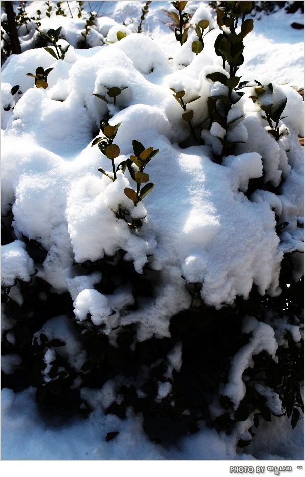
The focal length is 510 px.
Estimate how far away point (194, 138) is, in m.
1.189
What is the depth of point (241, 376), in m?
1.105
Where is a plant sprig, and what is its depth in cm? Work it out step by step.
Location: (109, 147)
Opposite edges: (104, 119), (115, 180)
Size in the image = sqrt((115 - 104)^2 + (180 - 119)^2) = 62 px
Real size ≈ 11.5 cm
Depth = focal length * real size / size in the image = 510 * 11.5 / 62 = 94.6 cm
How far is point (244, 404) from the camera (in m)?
1.083
